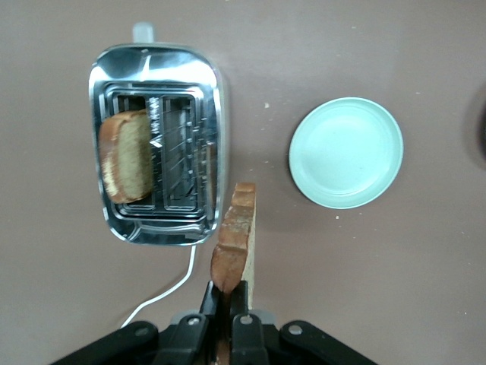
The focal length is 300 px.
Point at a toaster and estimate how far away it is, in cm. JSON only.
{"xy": [168, 80], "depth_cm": 32.9}
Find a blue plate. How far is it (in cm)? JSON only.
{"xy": [346, 146], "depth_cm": 52.9}
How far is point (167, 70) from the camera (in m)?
0.33
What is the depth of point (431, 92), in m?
0.51
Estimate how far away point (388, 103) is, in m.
0.51
